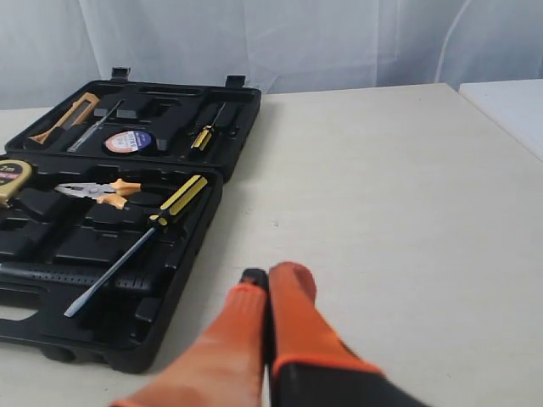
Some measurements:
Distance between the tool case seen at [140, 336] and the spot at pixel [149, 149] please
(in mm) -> 271 millimeters
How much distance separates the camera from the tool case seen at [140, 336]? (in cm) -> 29.1 centimeters
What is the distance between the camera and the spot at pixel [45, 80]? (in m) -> 0.768 meters
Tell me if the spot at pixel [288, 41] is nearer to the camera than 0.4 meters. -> no
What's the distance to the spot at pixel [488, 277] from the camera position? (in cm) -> 35.9 centimeters
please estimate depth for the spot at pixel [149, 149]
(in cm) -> 51.0 centimeters
